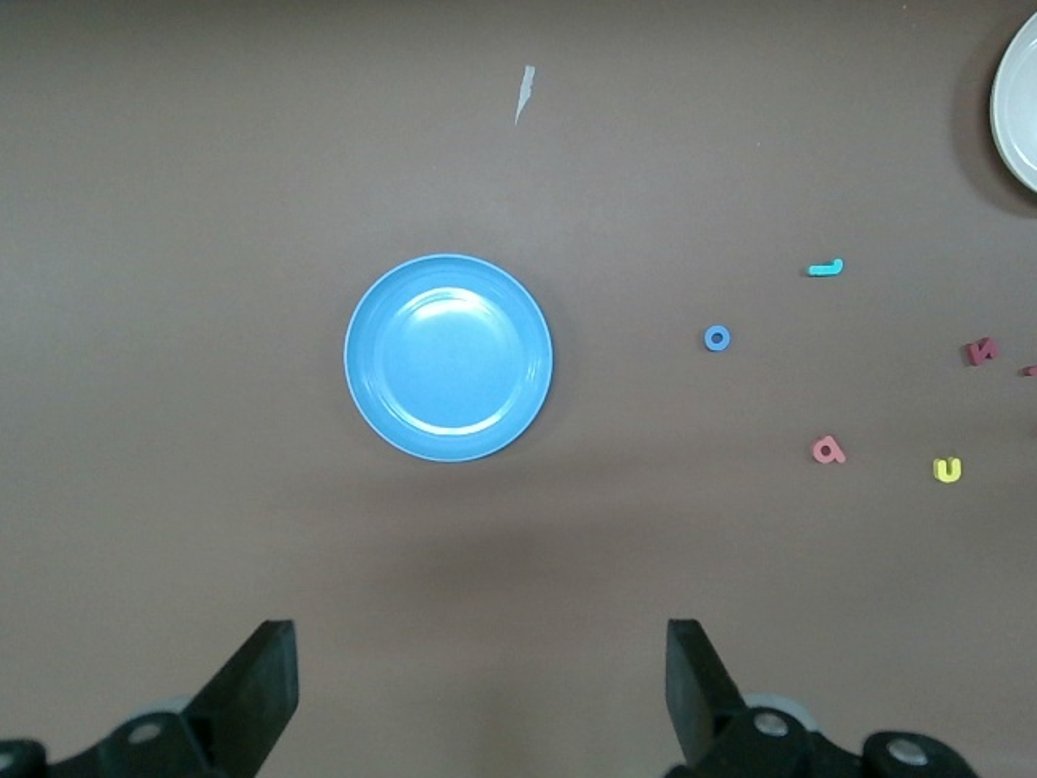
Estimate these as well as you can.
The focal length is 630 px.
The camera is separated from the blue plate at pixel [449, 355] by 61 cm.
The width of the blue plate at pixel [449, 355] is 20 cm.
